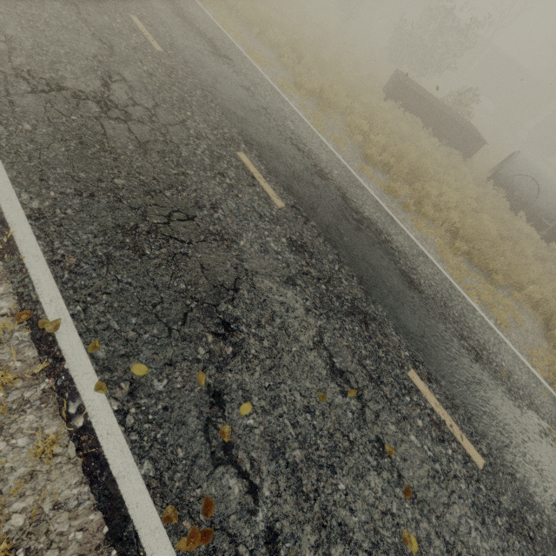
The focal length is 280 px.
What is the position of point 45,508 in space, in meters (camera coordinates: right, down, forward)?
(-1.77, 1.76, 2.12)

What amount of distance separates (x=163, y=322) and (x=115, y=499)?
1.55 meters

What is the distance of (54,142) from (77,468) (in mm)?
3996

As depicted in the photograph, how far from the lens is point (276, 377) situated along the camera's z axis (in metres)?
3.29

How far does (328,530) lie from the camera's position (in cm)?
268

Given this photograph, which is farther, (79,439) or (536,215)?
(536,215)

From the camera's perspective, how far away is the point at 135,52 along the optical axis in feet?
19.4

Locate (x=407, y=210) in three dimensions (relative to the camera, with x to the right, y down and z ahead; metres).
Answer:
(3.88, -2.01, 8.30)

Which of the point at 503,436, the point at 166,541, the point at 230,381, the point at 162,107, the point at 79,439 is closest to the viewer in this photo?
the point at 166,541

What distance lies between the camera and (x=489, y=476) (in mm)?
3820

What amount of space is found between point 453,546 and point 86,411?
410 centimetres

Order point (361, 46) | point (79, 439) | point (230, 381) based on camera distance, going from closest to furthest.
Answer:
point (79, 439)
point (230, 381)
point (361, 46)

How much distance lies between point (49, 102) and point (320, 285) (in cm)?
494

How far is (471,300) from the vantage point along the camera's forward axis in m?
6.98

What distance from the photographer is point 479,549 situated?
3.19 m

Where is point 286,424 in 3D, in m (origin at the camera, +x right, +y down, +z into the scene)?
(0.09, 1.61, 3.05)

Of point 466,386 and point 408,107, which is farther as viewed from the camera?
point 408,107

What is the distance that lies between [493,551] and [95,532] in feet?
14.0

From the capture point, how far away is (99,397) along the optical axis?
253 centimetres

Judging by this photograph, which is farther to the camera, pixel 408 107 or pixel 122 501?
pixel 408 107

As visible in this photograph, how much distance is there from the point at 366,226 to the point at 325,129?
4.67 metres

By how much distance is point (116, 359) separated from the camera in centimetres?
274

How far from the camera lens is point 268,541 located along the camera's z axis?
8.05ft
